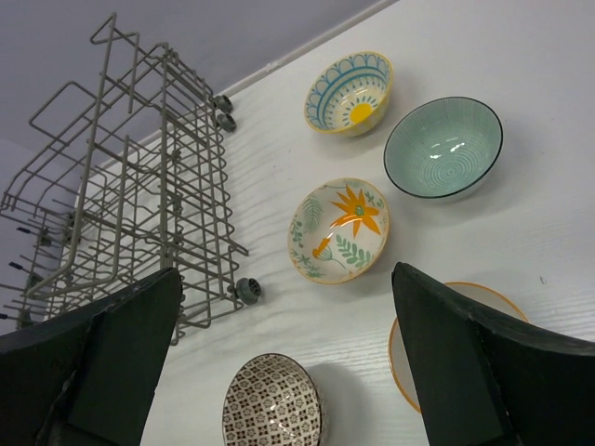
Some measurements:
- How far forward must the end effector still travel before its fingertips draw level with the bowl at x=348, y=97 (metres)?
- 0.38m
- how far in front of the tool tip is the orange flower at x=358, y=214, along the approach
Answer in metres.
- 0.21m
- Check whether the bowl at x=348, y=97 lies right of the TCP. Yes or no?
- yes
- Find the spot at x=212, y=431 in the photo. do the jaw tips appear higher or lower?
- higher
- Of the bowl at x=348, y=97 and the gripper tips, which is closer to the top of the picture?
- the bowl at x=348, y=97
